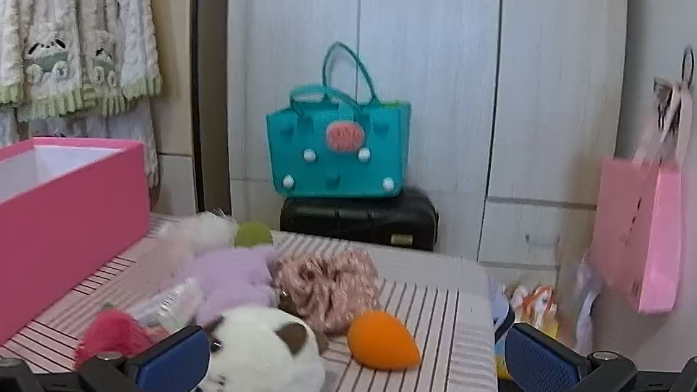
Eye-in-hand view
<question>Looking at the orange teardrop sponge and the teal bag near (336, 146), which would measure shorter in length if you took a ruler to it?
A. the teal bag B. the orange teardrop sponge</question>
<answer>B</answer>
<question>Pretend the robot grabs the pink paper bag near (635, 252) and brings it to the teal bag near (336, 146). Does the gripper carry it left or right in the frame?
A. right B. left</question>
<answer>B</answer>
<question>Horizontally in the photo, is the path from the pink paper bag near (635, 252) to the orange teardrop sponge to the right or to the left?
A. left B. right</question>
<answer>A</answer>
